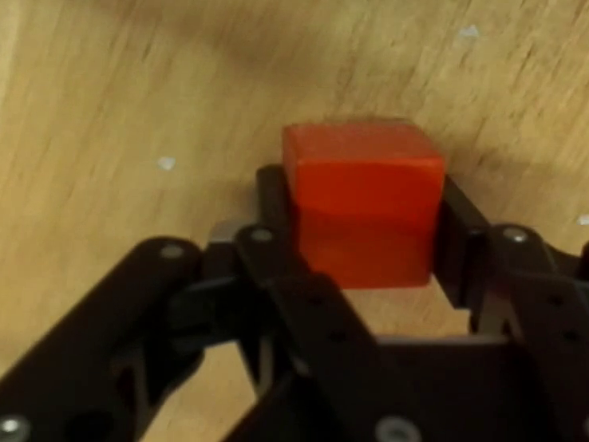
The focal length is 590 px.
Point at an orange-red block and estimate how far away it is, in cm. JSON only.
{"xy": [365, 165], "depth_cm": 13.6}
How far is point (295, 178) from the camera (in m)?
0.138
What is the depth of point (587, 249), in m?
0.121
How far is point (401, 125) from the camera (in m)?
0.158
